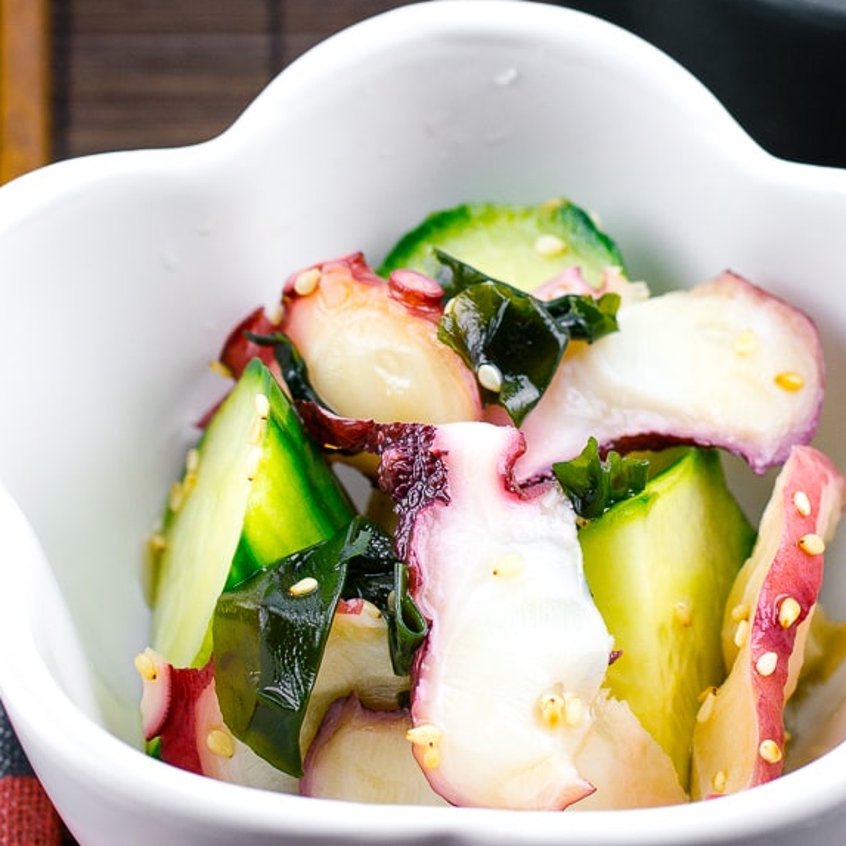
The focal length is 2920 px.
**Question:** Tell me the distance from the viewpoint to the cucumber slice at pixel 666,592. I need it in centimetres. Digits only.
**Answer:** 29.6

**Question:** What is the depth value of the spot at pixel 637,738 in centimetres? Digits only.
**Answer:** 29.1

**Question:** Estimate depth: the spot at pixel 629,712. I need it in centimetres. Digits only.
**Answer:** 29.2

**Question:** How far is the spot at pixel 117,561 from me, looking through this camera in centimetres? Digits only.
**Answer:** 31.9

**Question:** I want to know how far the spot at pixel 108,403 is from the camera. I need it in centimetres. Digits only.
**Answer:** 31.9

